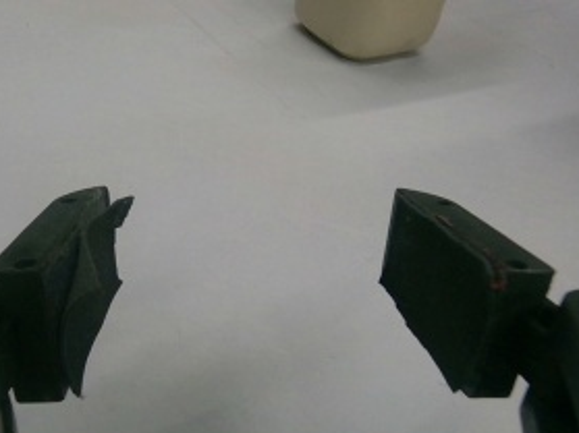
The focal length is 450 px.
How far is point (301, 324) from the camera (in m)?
0.158
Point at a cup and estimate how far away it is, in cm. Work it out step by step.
Location: (370, 27)
Endpoints: (304, 31), (434, 31)
Apparent size = 434 - 304 = 130 px
Actual size ~ 8.8 cm
Depth = focal length * actual size / apparent size = 450 * 8.8 / 130 = 30.5 cm
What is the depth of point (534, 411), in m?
0.072
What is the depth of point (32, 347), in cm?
7.7
